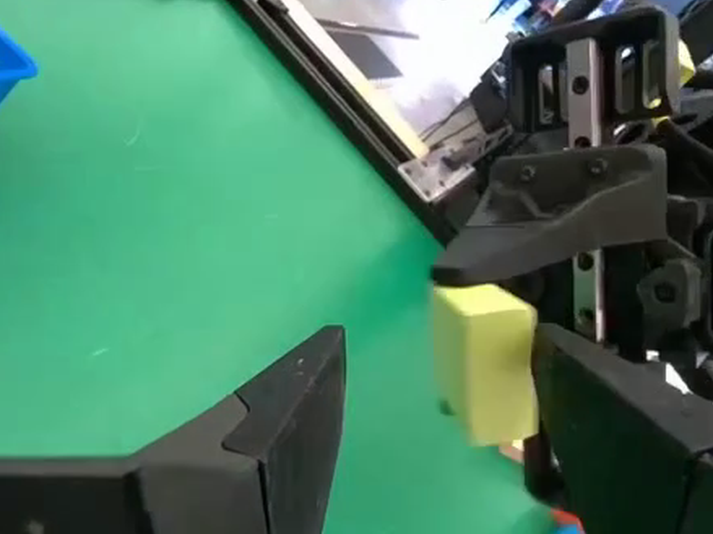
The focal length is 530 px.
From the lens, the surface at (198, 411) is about 27 cm away.
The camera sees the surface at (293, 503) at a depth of 7 cm.
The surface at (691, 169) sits 21 cm from the camera.
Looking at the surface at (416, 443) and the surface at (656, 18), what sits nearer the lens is the surface at (656, 18).
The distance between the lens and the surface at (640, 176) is 15 cm.
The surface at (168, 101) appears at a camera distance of 41 cm.
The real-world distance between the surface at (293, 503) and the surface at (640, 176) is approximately 14 cm.
